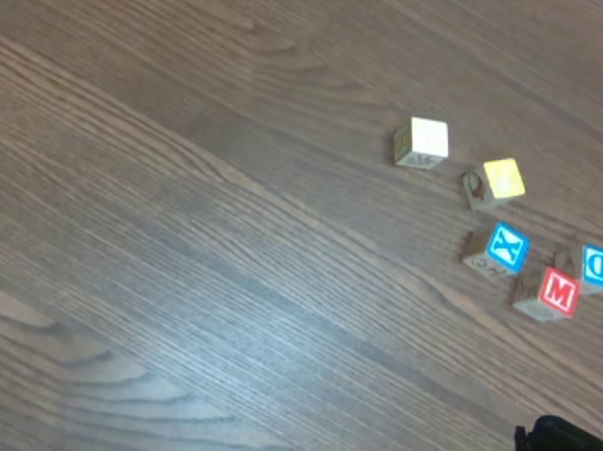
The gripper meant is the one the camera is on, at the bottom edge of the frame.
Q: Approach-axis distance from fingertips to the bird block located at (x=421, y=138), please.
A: 346 mm.
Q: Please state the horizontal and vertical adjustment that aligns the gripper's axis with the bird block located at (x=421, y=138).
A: 144 mm right, 37 mm down.
